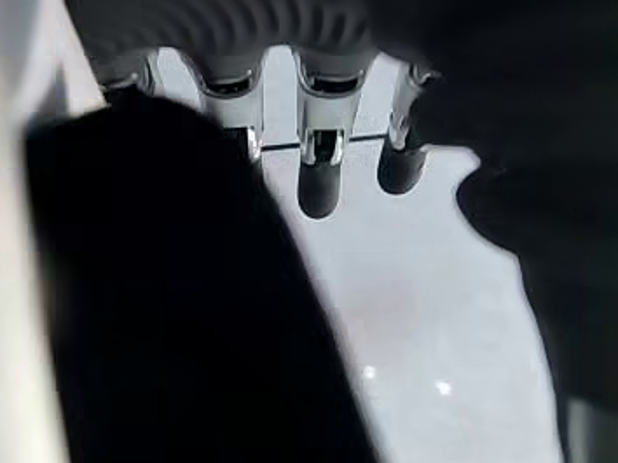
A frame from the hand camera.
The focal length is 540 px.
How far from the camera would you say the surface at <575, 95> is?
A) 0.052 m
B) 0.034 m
A
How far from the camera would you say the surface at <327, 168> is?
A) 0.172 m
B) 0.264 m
A
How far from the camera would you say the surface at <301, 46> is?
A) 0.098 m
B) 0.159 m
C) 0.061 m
A
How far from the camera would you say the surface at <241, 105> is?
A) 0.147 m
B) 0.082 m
A
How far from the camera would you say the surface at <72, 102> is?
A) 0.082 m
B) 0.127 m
A
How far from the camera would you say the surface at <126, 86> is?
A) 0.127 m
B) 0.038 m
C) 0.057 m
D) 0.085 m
A
